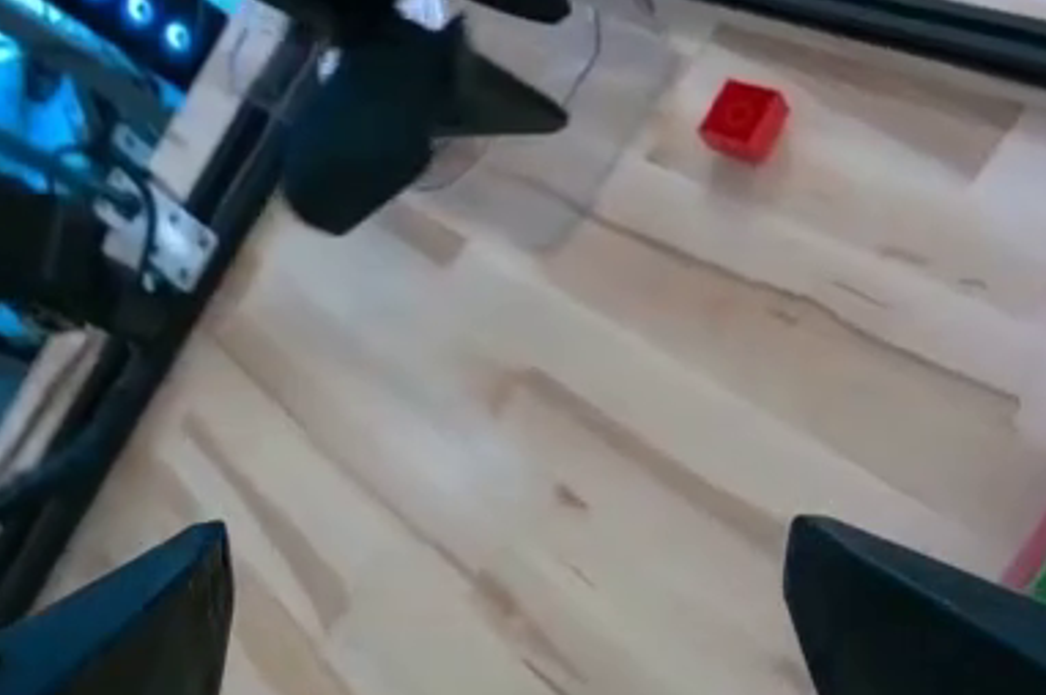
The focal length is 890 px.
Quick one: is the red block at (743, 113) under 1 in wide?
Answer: no
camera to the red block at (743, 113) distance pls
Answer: ~0.452 m
